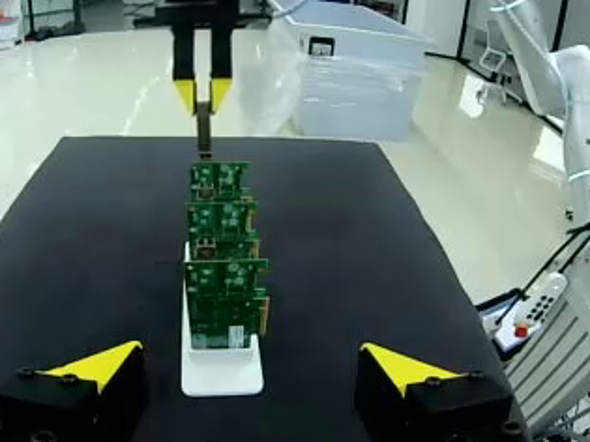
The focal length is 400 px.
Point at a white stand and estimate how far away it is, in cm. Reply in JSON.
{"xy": [210, 373], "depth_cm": 36.5}
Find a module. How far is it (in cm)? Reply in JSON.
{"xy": [227, 300], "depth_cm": 31.9}
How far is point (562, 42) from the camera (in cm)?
322.6
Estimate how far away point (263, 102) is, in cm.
302.0
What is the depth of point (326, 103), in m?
2.438
